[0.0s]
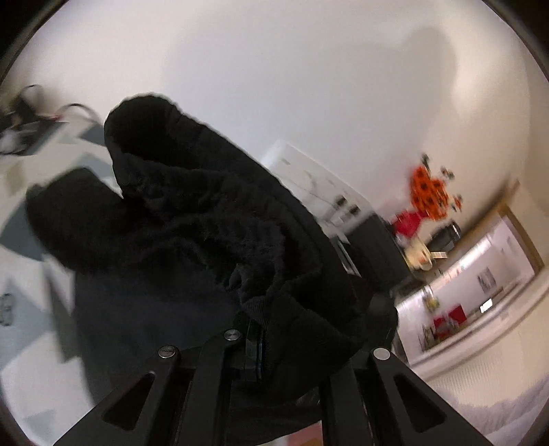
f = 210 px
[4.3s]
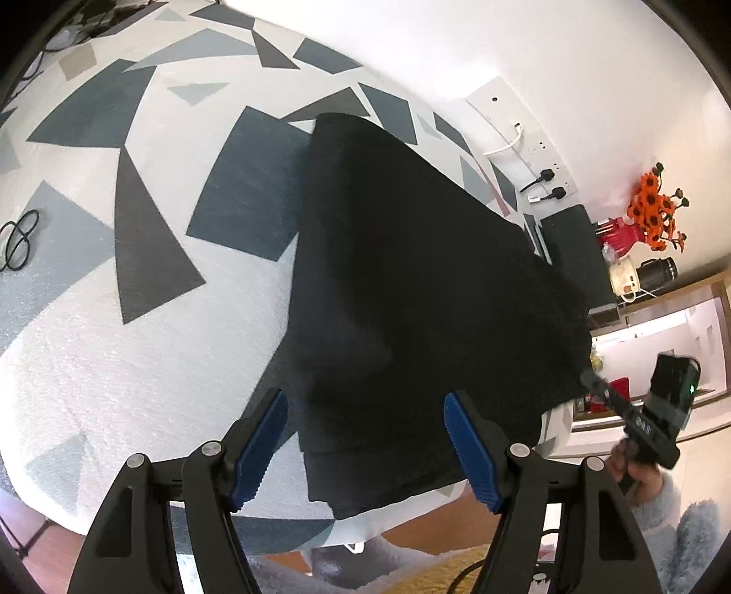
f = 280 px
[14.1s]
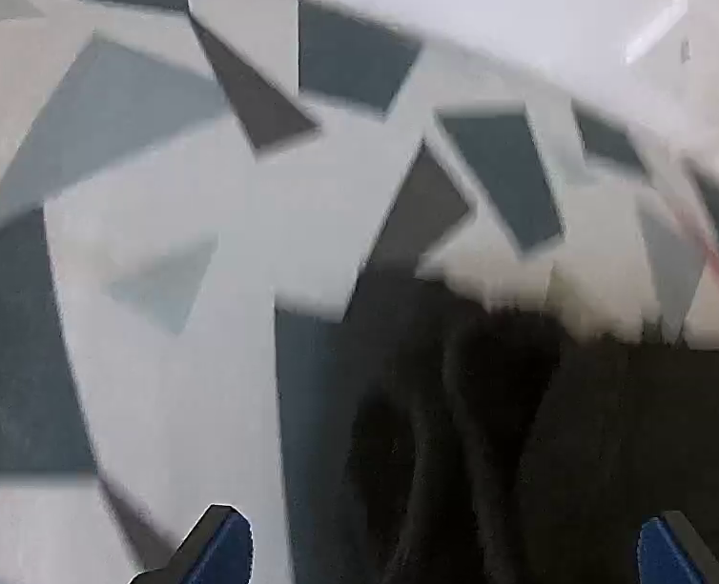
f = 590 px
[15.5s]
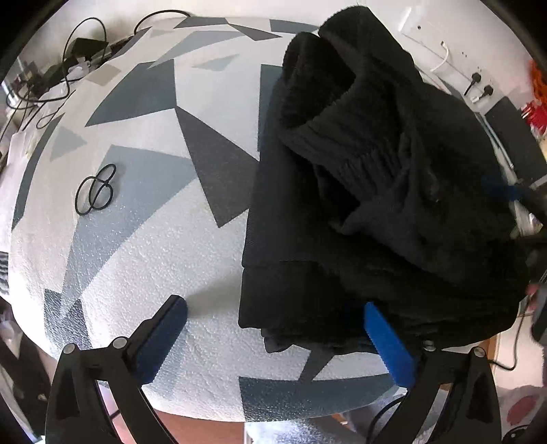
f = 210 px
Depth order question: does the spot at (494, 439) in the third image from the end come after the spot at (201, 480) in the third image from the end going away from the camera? Yep.
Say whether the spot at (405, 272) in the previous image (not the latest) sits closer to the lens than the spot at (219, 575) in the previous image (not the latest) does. Nope.
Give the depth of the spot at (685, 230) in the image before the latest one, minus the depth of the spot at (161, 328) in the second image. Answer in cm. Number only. 32.2
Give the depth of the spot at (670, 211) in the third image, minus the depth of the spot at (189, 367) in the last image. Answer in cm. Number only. 33.2
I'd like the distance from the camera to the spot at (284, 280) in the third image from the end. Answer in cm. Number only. 17.0
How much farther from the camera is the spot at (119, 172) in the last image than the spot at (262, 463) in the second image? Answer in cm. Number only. 6.1
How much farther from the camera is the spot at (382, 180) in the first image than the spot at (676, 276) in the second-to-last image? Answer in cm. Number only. 16.9
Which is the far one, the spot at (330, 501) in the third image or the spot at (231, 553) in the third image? spot at (330, 501) in the third image
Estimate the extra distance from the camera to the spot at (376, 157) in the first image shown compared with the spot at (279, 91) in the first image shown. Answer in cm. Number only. 14.6
